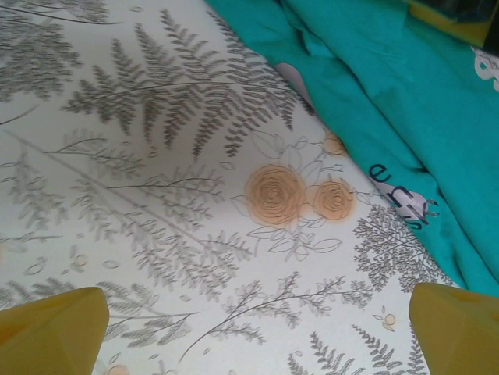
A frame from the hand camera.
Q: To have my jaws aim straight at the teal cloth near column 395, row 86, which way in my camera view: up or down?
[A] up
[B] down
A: A
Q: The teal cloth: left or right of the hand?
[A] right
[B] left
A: A
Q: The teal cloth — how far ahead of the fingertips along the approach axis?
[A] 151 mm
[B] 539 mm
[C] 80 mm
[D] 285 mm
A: A
